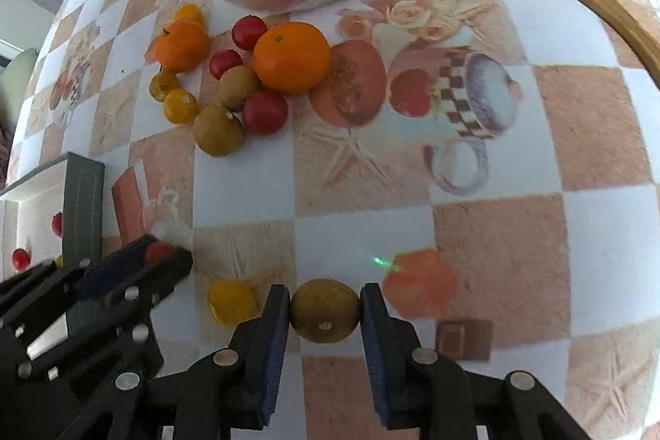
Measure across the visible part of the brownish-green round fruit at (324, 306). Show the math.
True span ≈ 2.4 cm
Edges: (324, 278), (324, 343)
Span in pixels = 343 - 278 = 65 px
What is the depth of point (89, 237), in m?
0.19
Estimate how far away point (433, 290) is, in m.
0.13
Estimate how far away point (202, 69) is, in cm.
19.4
